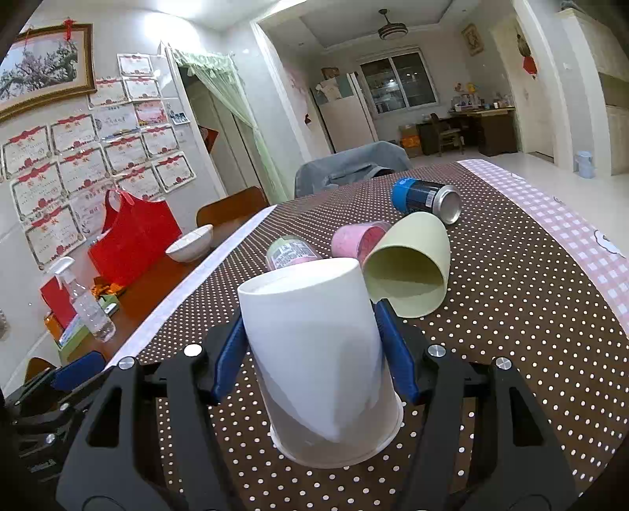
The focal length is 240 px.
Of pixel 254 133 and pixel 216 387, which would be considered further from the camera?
pixel 254 133

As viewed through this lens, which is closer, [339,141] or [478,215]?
[478,215]

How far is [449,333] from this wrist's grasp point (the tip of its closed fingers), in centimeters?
12.8

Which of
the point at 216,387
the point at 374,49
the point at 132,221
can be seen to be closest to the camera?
the point at 216,387

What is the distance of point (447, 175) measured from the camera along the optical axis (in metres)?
0.516

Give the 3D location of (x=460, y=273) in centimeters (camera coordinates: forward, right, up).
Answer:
(23.0, 15.9, -3.2)

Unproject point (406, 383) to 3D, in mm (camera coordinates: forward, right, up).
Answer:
(67, 30, -46)

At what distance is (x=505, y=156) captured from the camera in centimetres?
259.3

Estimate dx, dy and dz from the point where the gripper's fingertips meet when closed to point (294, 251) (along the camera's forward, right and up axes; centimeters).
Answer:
(13.8, -2.4, 2.8)

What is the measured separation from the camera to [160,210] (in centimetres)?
88.6

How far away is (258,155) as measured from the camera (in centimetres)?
229.7

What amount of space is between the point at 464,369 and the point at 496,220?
12.48 inches

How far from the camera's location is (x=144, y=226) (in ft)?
2.617

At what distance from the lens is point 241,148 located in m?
2.257

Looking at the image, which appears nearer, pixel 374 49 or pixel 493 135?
pixel 493 135

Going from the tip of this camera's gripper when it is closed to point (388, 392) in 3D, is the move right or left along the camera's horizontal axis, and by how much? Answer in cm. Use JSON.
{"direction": "right", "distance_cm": 3.2}

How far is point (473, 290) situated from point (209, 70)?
89.98 inches

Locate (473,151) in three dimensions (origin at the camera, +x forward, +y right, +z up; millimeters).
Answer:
(3256, 2667, 1564)

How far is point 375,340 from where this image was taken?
8.9cm

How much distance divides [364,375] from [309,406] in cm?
2.4

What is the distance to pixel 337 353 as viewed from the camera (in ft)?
0.254

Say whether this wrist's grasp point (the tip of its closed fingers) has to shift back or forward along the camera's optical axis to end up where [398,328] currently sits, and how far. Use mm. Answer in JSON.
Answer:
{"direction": "back", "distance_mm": 41}

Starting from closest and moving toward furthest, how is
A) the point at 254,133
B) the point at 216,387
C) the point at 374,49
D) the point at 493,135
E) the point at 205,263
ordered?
the point at 216,387, the point at 205,263, the point at 254,133, the point at 493,135, the point at 374,49

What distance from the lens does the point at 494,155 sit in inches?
108.28

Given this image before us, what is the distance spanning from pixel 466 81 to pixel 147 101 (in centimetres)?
521.5

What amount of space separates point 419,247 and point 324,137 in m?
3.474

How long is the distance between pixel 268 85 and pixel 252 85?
16.9 cm
